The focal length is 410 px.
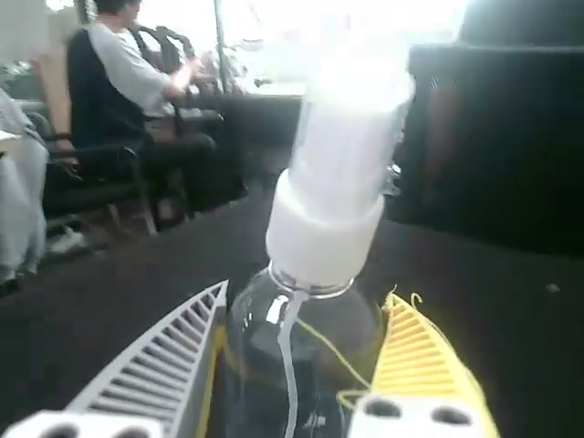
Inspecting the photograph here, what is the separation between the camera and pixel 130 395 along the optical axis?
8.2 centimetres

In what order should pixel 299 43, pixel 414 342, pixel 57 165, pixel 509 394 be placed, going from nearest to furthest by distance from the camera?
pixel 414 342 < pixel 509 394 < pixel 57 165 < pixel 299 43

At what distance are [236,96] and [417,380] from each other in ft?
6.628

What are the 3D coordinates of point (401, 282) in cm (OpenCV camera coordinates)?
(9.5, 5.5, 33.2)

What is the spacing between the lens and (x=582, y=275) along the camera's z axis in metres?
0.332

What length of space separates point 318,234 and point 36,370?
252 millimetres

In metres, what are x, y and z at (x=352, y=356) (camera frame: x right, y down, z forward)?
(0.017, 0.035, 0.101)

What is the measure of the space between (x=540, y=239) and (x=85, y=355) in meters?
0.537

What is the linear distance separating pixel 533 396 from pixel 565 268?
0.159 metres

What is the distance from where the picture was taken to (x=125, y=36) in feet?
5.219

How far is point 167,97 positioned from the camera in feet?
5.671

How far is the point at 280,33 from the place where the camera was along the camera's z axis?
243.0 cm

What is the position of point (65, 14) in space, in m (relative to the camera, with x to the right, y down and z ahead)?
(-1.368, -1.260, 2.630)

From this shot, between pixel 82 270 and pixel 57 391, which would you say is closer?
pixel 57 391

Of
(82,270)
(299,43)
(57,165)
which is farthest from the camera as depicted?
(299,43)

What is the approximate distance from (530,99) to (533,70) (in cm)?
3.1

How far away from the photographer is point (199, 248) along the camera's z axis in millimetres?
400

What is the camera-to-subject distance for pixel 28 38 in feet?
8.708

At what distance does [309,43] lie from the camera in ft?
7.626

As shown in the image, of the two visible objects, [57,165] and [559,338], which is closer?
[559,338]

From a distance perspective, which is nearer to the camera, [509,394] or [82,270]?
[509,394]

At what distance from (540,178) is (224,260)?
0.395 m

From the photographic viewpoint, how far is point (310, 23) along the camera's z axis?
229.6 centimetres
